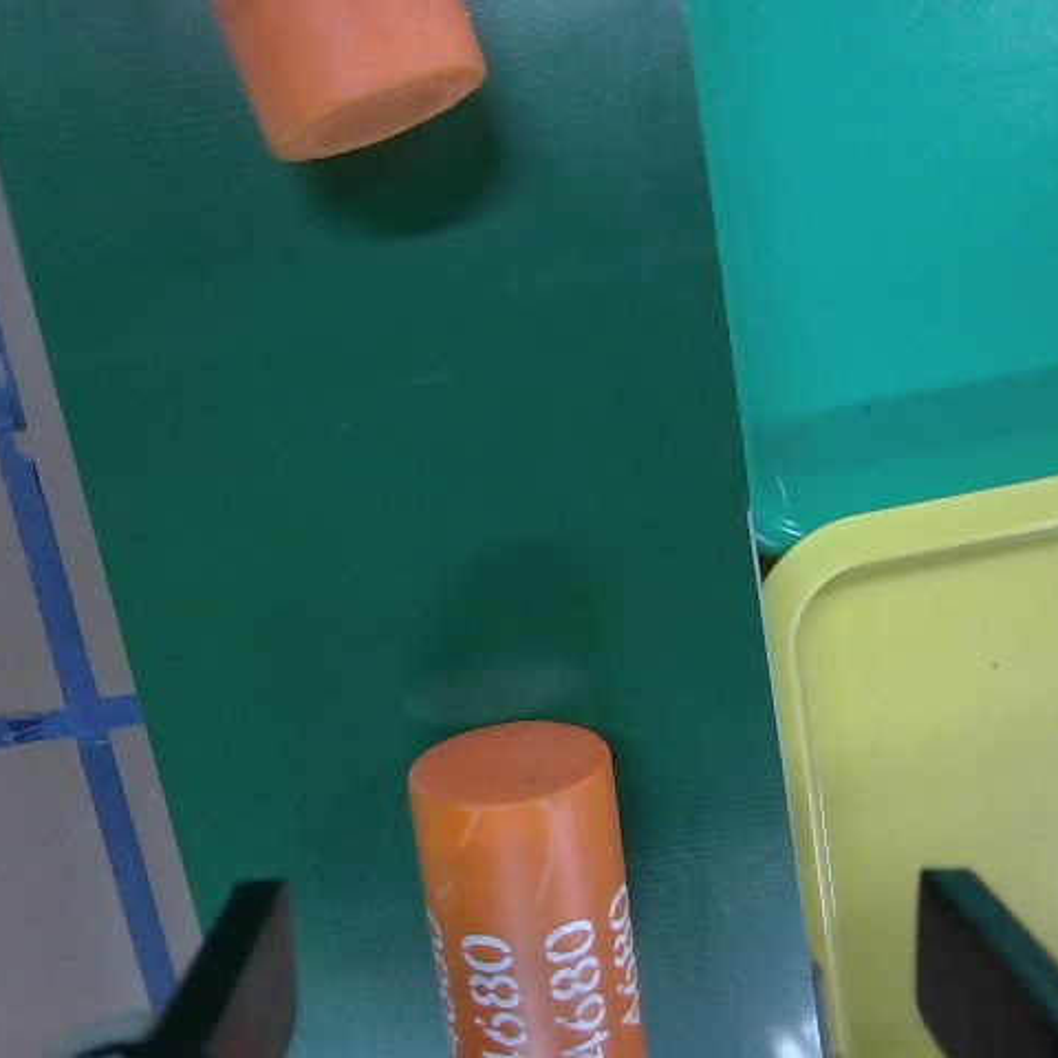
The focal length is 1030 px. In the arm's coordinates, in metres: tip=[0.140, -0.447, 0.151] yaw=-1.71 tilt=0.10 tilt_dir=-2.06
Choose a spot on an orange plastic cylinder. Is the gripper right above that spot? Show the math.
Orange plastic cylinder: at (510, 799)
Where the gripper would land: (555, 772)
Offset right in the picture: about -0.010 m
Offset up in the picture: about -0.002 m
Picture right, in the arm's axes = (cos(yaw), sin(yaw)) = (cos(-1.71), sin(-1.71)) = (-0.139, -0.990)
Picture up, in the arm's axes = (-sin(yaw), cos(yaw)) = (0.990, -0.139)
Move = offset right * picture right + offset up * picture up = -0.010 * (-0.139, -0.990) + (-0.002) * (0.990, -0.139) = (-0.001, 0.010) m
Target = tip + move = (0.140, -0.447) + (-0.001, 0.010) = (0.139, -0.437) m
Distance to move = sqrt((-0.001)^2 + 0.010^2) = 0.010 m
Lined up (within 0.02 m)? 0.010 < 0.02, so yes
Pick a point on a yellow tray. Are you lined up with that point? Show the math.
Yellow tray: at (999, 660)
Where the gripper would land: (555, 772)
Offset right in the picture: about 0.156 m
Offset up in the picture: about -0.013 m (measured in the arm's xy plane; from this camera angle, the point appears above the landing spot)
Picture right, in the arm's axes = (cos(yaw), sin(yaw)) = (cos(-1.71), sin(-1.71)) = (-0.139, -0.990)
Picture up, in the arm's axes = (-sin(yaw), cos(yaw)) = (0.990, -0.139)
Move = offset right * picture right + offset up * picture up = 0.156 * (-0.139, -0.990) + (-0.013) * (0.990, -0.139) = (-0.035, -0.153) m
Target = tip + move = (0.140, -0.447) + (-0.035, -0.153) = (0.105, -0.600) m
Distance to move = sqrt((-0.035)^2 + (-0.153)^2) = 0.157 m
Lined up (within 0.02 m)? 0.157 >= 0.02, so no
